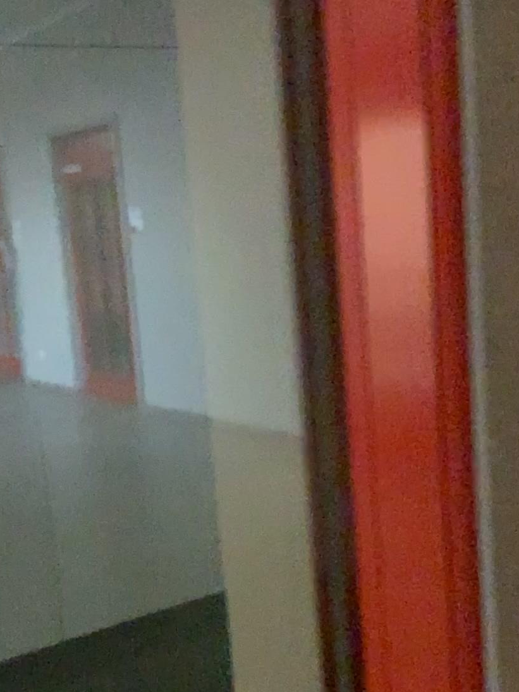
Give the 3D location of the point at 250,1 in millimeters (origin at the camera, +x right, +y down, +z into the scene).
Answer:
(-12, -439, 1308)

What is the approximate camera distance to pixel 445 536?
0.80 metres

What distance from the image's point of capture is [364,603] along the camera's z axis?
0.79 meters

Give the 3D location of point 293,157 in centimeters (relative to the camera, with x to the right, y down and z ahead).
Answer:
(3, -14, 77)

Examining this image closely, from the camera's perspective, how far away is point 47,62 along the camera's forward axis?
3.42 meters

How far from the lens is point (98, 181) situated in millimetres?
3551

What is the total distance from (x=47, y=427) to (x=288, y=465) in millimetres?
2324

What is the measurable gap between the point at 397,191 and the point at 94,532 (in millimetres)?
3059

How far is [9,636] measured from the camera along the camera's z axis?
137 inches

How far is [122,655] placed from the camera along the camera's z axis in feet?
11.7

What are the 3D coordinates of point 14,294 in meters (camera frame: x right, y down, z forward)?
(-0.83, -0.17, 3.40)

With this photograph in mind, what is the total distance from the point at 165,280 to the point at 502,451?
118 inches

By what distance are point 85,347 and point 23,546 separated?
0.73 metres

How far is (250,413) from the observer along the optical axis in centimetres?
136

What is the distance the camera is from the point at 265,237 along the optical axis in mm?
1307

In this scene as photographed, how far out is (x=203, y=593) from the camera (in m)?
3.89
